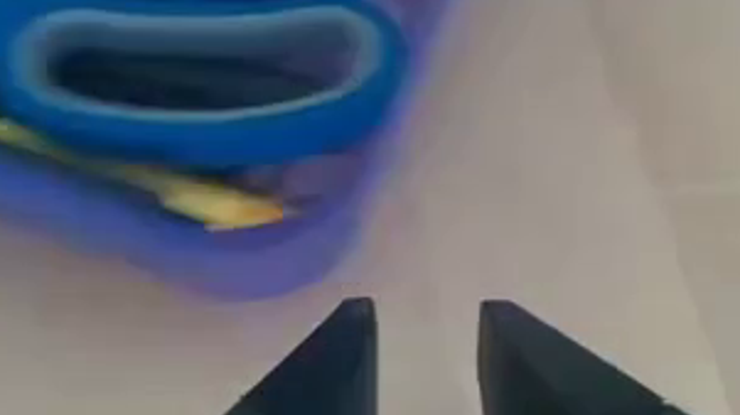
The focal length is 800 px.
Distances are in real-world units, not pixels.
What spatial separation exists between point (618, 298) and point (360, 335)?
7.2 centimetres

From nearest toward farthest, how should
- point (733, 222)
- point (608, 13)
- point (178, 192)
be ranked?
point (178, 192) < point (733, 222) < point (608, 13)

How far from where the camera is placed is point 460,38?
0.17 m

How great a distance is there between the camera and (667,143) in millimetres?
162

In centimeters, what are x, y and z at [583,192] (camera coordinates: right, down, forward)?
(4.2, -0.3, 15.7)

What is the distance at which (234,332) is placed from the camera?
0.14 m

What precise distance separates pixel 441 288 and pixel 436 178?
0.074 ft

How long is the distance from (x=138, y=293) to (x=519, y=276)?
69mm

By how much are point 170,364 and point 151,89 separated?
0.05m

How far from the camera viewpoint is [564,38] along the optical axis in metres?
0.17

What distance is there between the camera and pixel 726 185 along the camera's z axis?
15.9cm

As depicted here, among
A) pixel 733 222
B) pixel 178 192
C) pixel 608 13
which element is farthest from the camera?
pixel 608 13

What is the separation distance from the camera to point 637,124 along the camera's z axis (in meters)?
0.16

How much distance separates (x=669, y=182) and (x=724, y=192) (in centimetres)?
1.1

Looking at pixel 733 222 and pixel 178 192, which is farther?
pixel 733 222

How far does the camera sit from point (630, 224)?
0.15 meters

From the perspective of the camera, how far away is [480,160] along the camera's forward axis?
15.8 cm

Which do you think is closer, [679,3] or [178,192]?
[178,192]

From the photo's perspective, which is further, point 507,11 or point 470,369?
point 507,11

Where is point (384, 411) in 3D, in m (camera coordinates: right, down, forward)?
(0.003, 0.035, 0.136)

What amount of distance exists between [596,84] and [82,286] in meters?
0.11

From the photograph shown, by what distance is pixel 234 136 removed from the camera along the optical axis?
125mm

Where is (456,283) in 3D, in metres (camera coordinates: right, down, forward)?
(0.016, 0.014, 0.147)
